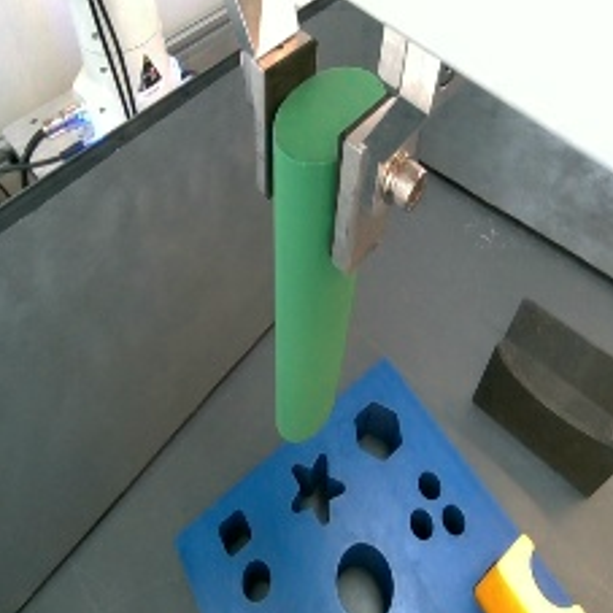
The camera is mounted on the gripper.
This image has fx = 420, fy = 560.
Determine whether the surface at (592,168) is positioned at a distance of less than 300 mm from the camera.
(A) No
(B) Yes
A
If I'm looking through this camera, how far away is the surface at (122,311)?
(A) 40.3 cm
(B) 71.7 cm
A
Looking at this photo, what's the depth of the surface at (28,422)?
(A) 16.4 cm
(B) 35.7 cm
B
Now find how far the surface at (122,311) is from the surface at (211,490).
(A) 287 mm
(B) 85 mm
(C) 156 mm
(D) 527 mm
C
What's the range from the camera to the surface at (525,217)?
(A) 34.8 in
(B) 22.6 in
B
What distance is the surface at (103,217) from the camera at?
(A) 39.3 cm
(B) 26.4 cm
A
